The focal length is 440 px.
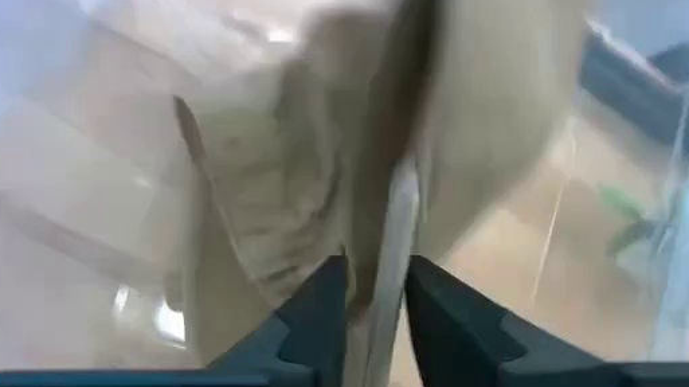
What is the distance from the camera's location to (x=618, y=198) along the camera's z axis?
284 millimetres

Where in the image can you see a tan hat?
(380, 218)

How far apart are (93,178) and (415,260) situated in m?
0.19

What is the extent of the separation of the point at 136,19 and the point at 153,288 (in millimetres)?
145

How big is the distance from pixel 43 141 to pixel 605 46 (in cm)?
34.2

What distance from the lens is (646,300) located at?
0.916 ft

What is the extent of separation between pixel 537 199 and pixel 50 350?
0.28 metres

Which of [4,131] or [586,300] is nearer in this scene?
[4,131]

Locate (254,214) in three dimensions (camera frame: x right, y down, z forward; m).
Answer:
(-0.047, 0.011, 0.228)

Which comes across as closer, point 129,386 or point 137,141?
point 129,386

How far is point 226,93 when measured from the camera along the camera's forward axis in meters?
0.24

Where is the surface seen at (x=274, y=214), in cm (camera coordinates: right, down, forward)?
(-3.6, 1.1, 22.7)

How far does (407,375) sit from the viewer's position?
246mm

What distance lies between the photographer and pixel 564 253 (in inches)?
10.73

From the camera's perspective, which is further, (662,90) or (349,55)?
(662,90)

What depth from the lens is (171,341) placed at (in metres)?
0.22

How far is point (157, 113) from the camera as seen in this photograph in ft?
0.77

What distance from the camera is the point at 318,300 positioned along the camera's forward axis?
0.08 m
